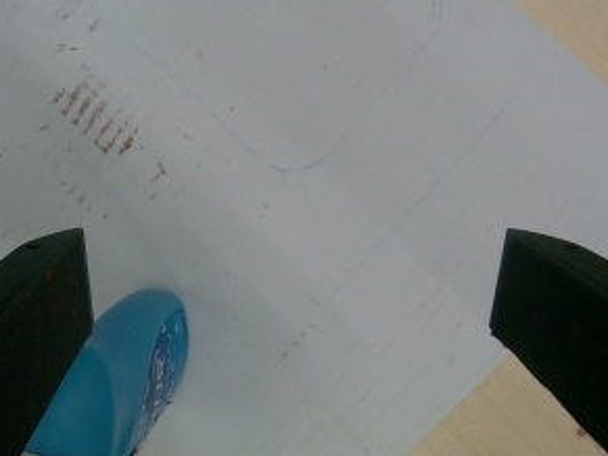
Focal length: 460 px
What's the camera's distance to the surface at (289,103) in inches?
13.3 inches.

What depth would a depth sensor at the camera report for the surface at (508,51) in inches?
13.5 inches.

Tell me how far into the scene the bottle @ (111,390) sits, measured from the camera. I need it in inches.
8.1 inches.

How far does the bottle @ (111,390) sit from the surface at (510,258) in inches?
7.3 inches.

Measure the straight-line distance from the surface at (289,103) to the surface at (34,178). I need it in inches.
8.1 inches.

